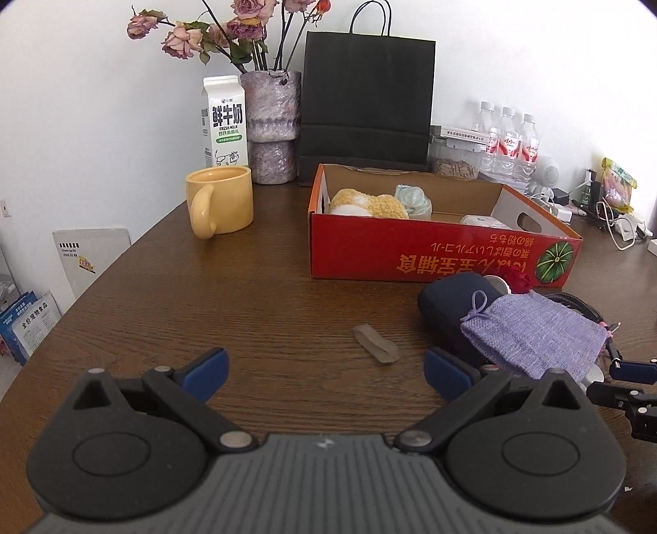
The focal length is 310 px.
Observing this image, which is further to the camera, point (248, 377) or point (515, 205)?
point (515, 205)

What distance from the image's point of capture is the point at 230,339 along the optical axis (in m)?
0.235

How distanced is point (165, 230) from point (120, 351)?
254mm

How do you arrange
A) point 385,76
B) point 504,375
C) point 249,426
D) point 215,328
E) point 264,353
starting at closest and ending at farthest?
1. point 504,375
2. point 249,426
3. point 264,353
4. point 215,328
5. point 385,76

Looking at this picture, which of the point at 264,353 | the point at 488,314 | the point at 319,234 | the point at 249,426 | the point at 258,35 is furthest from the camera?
the point at 258,35

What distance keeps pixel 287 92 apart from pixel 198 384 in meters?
0.571

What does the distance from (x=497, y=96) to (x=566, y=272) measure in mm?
522

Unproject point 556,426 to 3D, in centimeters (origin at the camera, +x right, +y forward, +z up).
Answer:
(5.5, 5.1, -3.6)

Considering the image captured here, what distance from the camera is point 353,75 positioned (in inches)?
19.57

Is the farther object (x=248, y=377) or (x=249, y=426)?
(x=248, y=377)

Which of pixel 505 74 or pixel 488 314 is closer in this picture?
pixel 488 314

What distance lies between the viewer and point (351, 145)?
1.859 ft

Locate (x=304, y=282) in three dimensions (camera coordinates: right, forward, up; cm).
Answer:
(-2.3, 30.8, -0.8)

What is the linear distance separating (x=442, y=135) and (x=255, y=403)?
516 millimetres

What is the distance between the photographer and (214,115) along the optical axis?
47.7 cm

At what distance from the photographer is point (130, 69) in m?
0.551

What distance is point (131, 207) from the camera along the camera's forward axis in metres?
0.760

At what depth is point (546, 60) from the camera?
491 millimetres

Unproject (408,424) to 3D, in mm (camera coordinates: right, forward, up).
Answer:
(52, 174, -95)

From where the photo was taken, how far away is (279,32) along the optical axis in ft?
1.699

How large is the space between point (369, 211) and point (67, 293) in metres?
1.303

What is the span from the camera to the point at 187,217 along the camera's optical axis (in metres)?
0.458

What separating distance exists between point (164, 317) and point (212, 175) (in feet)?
0.856
